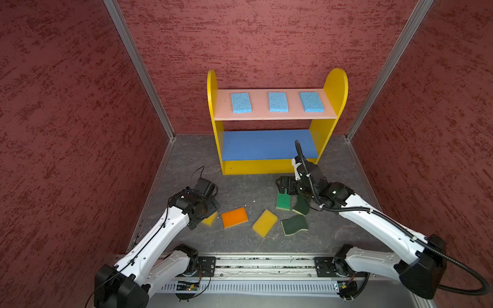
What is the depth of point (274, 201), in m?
0.943
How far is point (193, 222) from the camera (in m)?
0.697
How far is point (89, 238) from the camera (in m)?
0.649
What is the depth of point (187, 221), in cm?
53.6
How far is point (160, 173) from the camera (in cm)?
110.0
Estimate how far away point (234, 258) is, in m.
0.791
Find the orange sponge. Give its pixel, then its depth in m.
(230, 218), 0.875 m
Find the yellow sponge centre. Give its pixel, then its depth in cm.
(263, 226), 85.5 cm
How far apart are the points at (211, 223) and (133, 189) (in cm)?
40.7
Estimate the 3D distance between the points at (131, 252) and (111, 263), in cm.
48.7
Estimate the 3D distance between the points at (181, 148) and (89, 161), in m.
0.550
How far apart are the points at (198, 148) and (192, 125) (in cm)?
16.9
